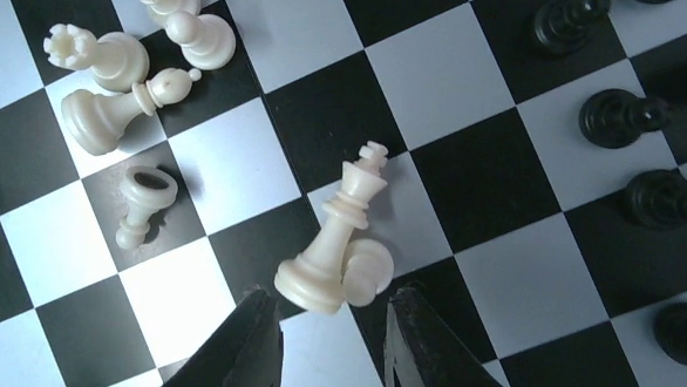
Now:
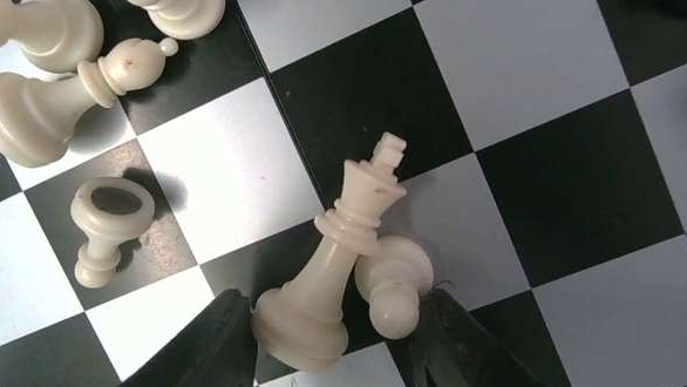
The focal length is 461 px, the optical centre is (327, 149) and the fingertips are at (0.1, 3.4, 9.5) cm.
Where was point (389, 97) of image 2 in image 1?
[348, 112]
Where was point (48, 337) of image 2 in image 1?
[88, 294]
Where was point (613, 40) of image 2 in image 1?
[502, 73]
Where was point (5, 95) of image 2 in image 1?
[83, 103]
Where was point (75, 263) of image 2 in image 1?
[117, 230]
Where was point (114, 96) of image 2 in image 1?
[154, 108]
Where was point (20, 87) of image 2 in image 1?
[93, 98]
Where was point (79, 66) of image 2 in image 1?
[132, 85]
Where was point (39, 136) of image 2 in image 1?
[104, 132]
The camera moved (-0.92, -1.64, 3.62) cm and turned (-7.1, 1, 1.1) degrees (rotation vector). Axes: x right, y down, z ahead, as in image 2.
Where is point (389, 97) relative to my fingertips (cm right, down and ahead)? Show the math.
In image 1: (348, 112)
Lens distortion: small
Corrected for the turn = (348, 112) rotated by (7.1, -1, -1.1) degrees = (339, 53)
Disparity in x = 339 - 389 = -50 px
Pixels from centre = 339 - 327 = 12 px
Depth = (focal length * move right - pixels from centre * move ahead) / disparity = (461 * (-0.92) - 12 * 3.62) / (-50) = (-424.12 - 43.44) / (-50) = -467.56 / (-50) = 9.4 cm
Right of the camera = (x - centre x) * depth / focal length = (389 - 327) * 9.4 / 461 = 1.3 cm
Down from the camera = (y - centre y) * depth / focal length = (97 - 149) * 9.4 / 461 = -1.1 cm
From the fingertips = (right, down, depth) - fingertips = (1.3, -1.1, 9.4) - (0.1, 3.4, 9.5) = (1.2, -4.5, -0.1) cm
Between the fingers? no
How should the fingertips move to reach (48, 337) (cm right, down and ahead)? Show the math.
In image 1: (88, 294)
Lens distortion: small
Corrected for the turn = (88, 294) rotated by (7.1, -1, -1.1) degrees = (88, 239)
Disparity in y = 239 - 337 = -98 px
Pixels from centre = 239 - 149 = 90 px
Depth = (focal length * move down - pixels from centre * move ahead) / disparity = (461 * (-1.64) - 90 * 3.62) / (-98) = (-756.04 - 325.8) / (-98) = -1081.84 / (-98) = 11.0 cm
Right of the camera = (x - centre x) * depth / focal length = (48 - 327) * 11.0 / 461 = -6.7 cm
Down from the camera = (y - centre y) * depth / focal length = (337 - 149) * 11.0 / 461 = 4.5 cm
From the fingertips = (right, down, depth) - fingertips = (-6.7, 4.5, 11.0) - (0.1, 3.4, 9.5) = (-6.8, 1.1, 1.5) cm
Between the fingers? no
